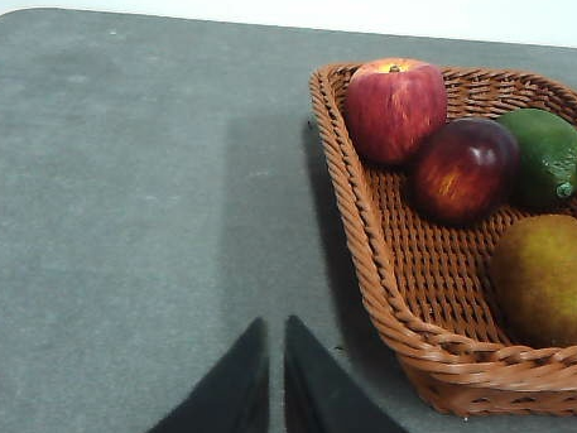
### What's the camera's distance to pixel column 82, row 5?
0.670 meters

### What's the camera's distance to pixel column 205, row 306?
0.292 meters

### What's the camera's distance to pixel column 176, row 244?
0.331 meters

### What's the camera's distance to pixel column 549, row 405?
0.248 meters

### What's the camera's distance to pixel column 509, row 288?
0.274 meters

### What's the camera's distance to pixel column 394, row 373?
0.267 meters

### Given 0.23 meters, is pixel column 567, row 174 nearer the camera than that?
no

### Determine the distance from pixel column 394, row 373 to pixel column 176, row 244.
0.142 meters

